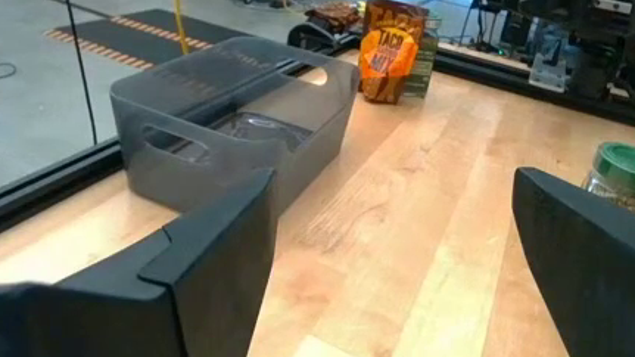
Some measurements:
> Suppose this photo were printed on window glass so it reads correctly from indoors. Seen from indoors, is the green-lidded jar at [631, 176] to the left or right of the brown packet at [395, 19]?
Right
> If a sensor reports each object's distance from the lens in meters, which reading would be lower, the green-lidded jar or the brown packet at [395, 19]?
The green-lidded jar
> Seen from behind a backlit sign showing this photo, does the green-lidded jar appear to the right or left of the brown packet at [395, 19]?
Left
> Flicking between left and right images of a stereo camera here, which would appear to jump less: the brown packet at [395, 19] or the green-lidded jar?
The brown packet
